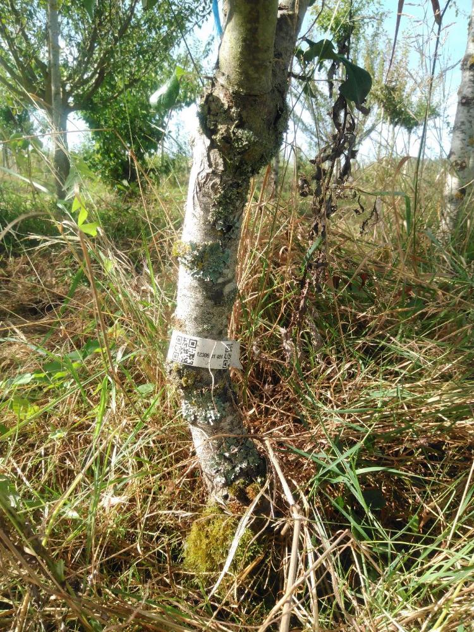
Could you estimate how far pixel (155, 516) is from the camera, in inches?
The depth is 19.9 in.
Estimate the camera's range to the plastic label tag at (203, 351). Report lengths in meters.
It's about 0.459 m away.
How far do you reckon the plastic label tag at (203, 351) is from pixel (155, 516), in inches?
7.3 in
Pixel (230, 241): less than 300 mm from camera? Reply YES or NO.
NO
